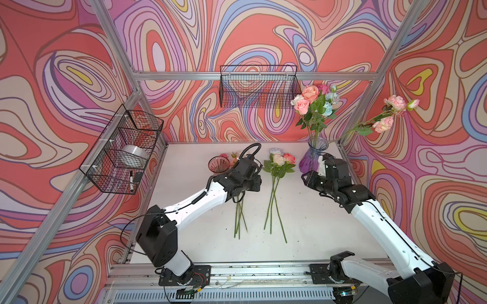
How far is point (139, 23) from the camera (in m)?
0.761
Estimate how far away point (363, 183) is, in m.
1.071
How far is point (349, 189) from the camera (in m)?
0.544
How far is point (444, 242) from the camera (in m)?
0.629
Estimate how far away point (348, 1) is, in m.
0.731
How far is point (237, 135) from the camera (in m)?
1.246
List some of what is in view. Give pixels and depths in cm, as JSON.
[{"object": "salmon pink rose stem", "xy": [310, 93], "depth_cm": 77.9}, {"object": "hot pink rose stem", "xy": [324, 89], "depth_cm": 88.1}, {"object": "silver tape roll", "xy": [131, 151], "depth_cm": 74.9}, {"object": "aluminium base rail", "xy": [287, 282], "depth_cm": 73.8}]
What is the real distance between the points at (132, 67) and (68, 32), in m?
0.290
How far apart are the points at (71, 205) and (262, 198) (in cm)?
74.5
